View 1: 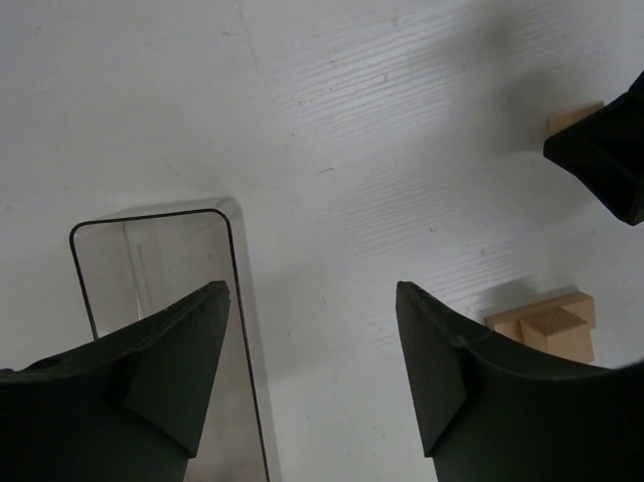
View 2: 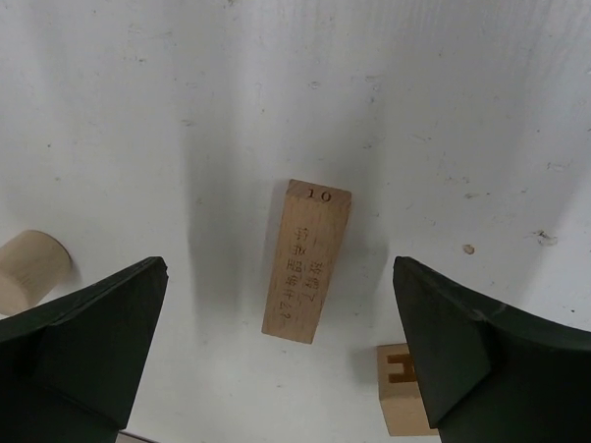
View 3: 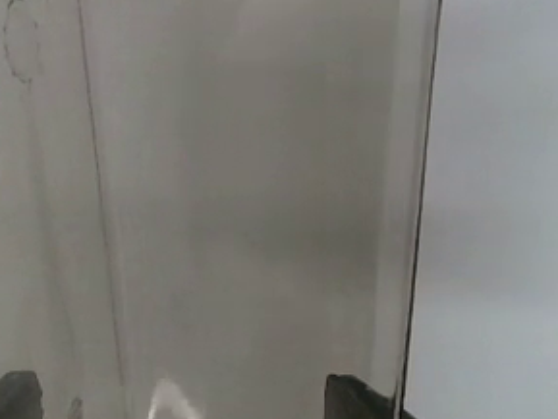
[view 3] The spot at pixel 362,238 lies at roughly 163 mm from the camera.
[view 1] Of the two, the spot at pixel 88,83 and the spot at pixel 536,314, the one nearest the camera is the spot at pixel 88,83.
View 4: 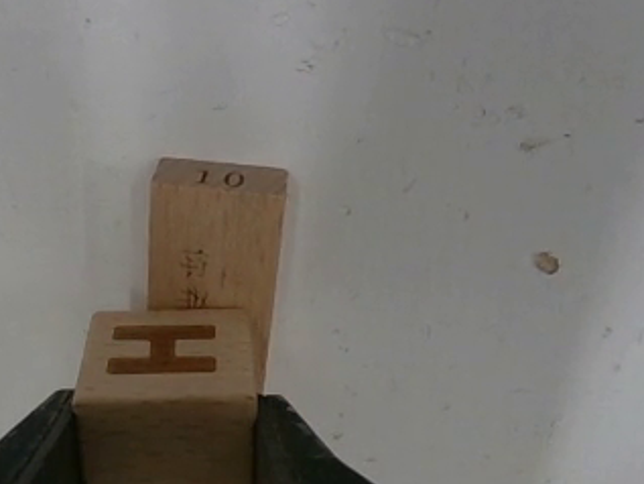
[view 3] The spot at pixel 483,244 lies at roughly 178 mm from the camera.
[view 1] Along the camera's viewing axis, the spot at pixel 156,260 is 254 mm out.
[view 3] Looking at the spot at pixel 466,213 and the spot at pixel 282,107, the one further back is the spot at pixel 466,213.
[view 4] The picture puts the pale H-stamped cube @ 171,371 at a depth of 134 mm.
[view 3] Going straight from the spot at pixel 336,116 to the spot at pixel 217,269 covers 41 mm.
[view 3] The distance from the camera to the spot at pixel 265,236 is 162 mm.
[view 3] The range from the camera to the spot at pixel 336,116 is 156 mm.
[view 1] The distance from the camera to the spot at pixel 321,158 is 249 mm.
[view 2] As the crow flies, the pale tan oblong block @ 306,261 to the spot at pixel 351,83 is 69 mm.
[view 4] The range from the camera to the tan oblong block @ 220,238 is 145 mm.
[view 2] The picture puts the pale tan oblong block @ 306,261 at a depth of 153 mm.
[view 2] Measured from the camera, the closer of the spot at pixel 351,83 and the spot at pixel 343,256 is the spot at pixel 351,83.
